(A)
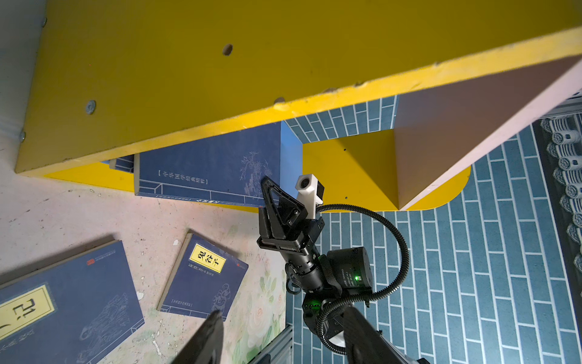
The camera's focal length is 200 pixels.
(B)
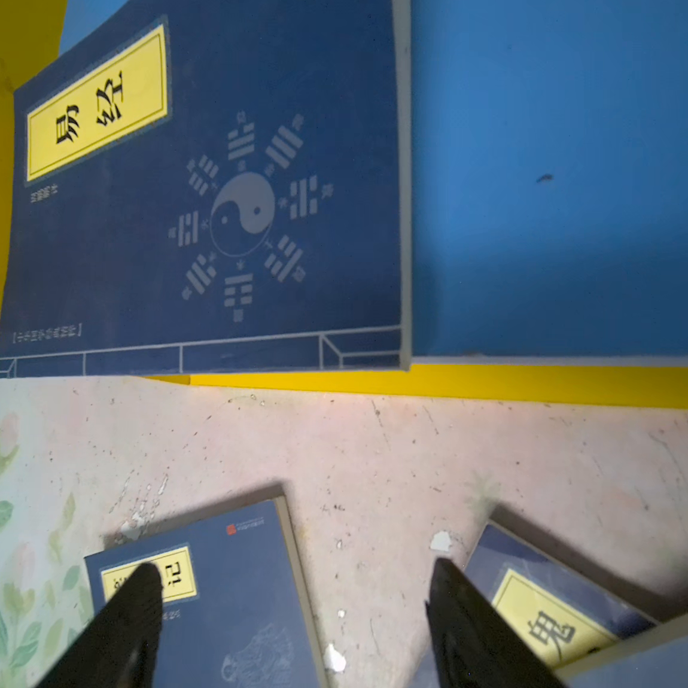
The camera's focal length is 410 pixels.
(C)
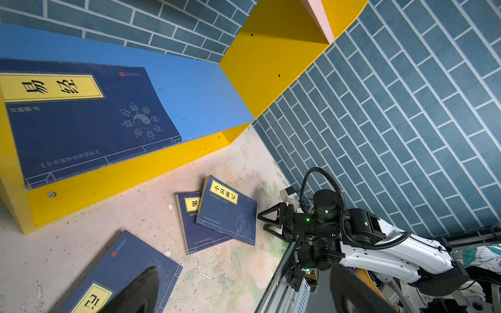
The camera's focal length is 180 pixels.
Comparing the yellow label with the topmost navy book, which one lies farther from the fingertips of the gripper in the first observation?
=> yellow label
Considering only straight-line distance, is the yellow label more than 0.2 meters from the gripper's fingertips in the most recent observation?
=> Yes.
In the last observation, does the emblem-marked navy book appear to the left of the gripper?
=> Yes.
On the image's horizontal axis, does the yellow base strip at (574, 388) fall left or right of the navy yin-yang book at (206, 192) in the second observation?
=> right
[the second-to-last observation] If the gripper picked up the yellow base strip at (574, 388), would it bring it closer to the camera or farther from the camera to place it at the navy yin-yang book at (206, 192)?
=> closer
